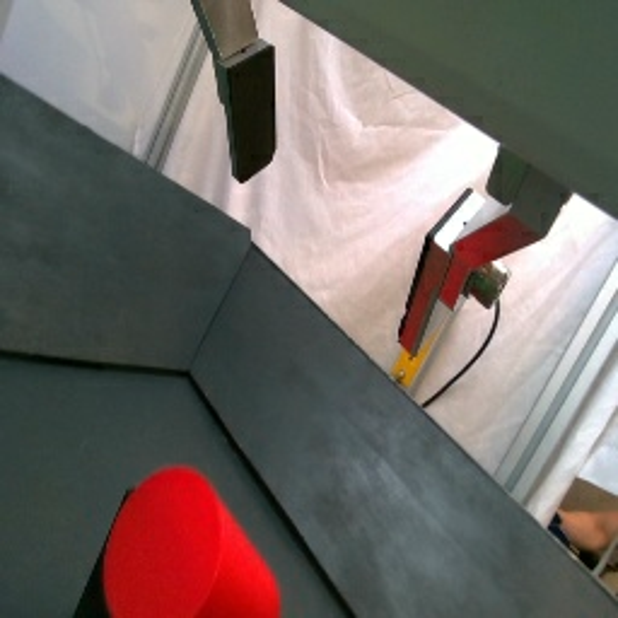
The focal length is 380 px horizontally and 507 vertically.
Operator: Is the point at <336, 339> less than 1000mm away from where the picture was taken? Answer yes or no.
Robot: Yes.
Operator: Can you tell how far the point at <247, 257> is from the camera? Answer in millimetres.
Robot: Approx. 651mm.
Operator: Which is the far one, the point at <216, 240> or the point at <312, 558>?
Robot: The point at <216, 240>.
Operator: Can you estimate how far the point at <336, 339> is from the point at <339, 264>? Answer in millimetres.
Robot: Approx. 170mm.
